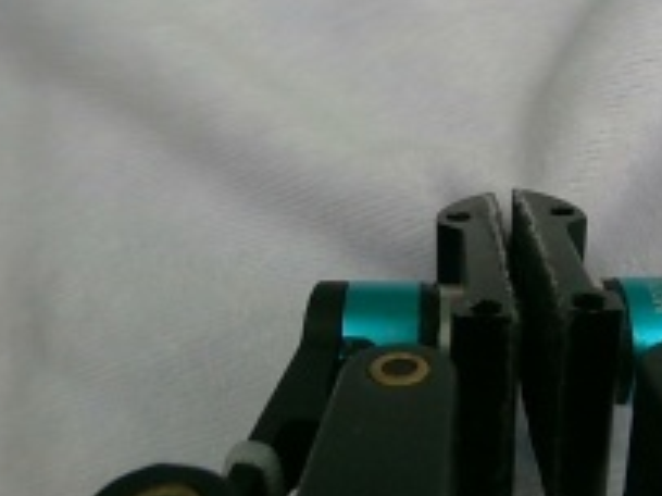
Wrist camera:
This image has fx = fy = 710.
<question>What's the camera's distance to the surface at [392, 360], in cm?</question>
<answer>7.3</answer>
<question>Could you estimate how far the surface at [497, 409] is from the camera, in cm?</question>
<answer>8.1</answer>
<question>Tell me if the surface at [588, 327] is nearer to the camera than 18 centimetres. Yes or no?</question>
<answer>yes</answer>
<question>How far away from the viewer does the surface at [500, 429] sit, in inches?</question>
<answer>3.2</answer>
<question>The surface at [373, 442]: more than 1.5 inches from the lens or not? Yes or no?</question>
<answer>yes</answer>
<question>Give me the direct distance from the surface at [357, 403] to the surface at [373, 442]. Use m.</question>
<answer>0.006</answer>
